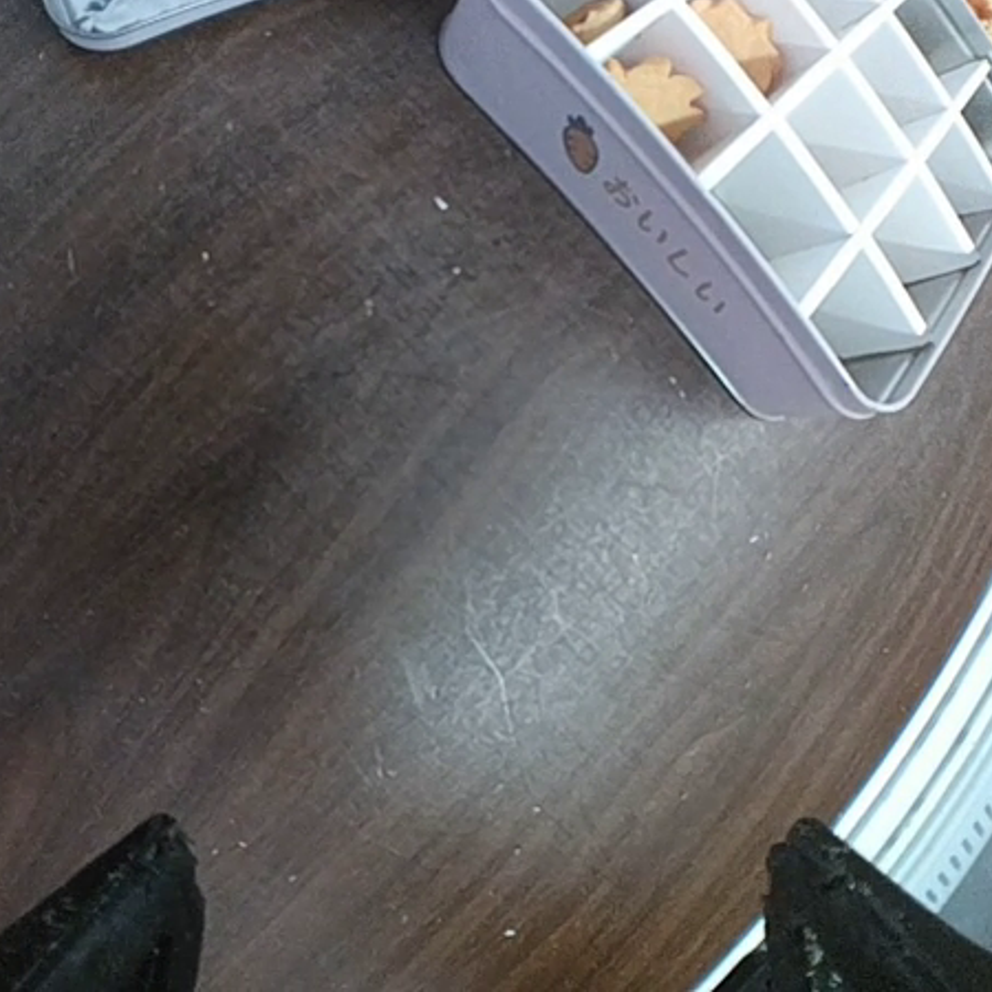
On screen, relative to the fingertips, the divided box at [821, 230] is higher.
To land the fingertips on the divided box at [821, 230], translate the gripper 103 millimetres to the right, 75 millimetres up and 155 millimetres forward.
